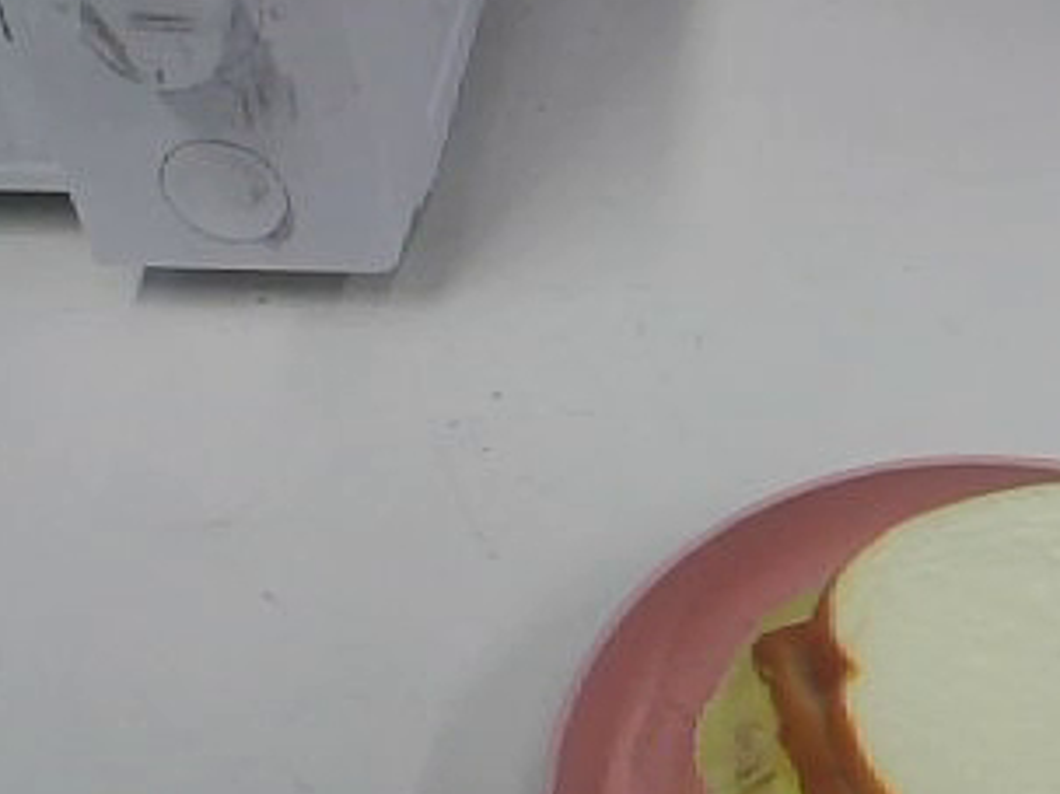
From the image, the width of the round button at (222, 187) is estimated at 0.04 m.
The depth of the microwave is 0.45 m.
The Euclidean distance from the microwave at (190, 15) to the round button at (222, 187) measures 0.07 m.
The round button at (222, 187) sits 0.51 m from the camera.
